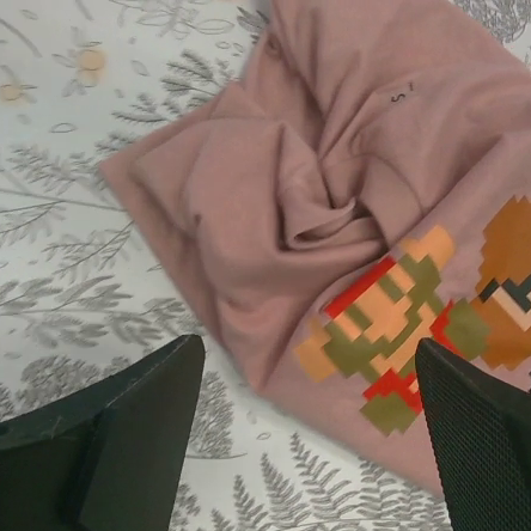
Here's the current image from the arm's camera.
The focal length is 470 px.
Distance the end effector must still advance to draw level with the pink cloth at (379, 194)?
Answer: 10.7 cm
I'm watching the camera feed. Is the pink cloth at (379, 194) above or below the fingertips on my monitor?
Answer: above
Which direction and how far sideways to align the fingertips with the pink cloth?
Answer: 3.6 cm to the right
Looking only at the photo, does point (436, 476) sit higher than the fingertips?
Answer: no
